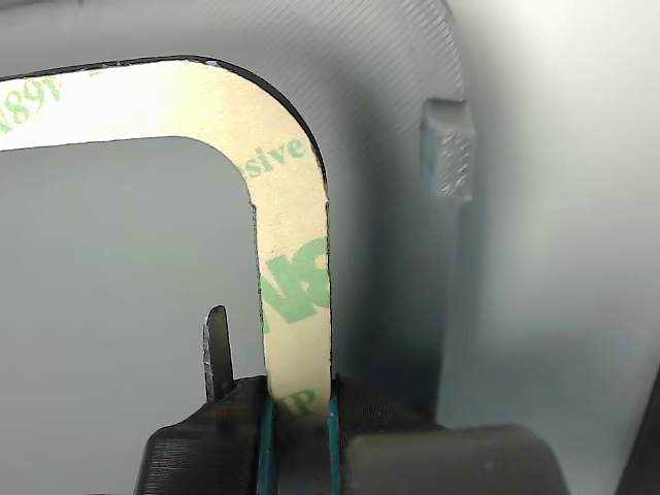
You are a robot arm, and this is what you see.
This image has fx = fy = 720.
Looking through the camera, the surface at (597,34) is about 166 millimetres away.
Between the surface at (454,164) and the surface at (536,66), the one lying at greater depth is the surface at (536,66).
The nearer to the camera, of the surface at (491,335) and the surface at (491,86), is the surface at (491,86).
